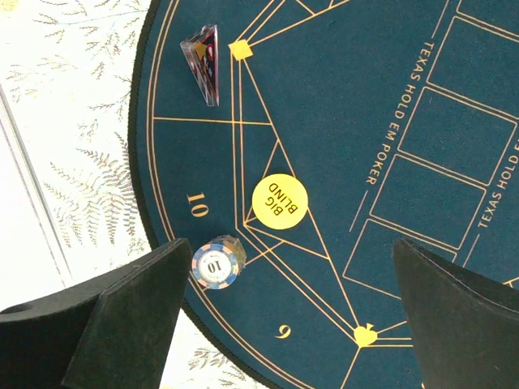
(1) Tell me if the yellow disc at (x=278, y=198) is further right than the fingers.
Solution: nope
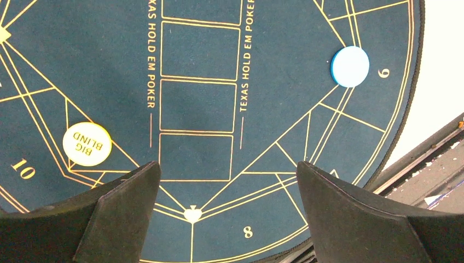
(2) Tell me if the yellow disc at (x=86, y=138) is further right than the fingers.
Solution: nope
